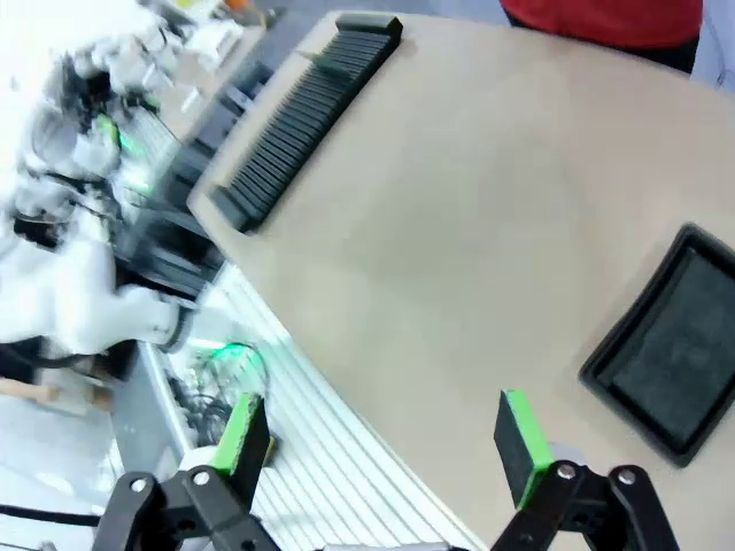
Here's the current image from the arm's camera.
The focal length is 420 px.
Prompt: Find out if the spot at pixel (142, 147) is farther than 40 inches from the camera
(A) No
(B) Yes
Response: (B)

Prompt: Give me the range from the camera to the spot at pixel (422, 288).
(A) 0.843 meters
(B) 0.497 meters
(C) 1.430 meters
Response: (B)

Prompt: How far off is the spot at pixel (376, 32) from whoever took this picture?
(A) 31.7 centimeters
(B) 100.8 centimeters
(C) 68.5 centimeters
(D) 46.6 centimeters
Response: (C)

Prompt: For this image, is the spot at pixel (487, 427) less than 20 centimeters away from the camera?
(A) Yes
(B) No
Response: (B)

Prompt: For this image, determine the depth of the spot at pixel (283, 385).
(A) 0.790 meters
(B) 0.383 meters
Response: (A)

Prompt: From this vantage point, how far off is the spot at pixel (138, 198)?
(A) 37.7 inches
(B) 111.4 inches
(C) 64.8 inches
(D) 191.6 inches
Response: (C)

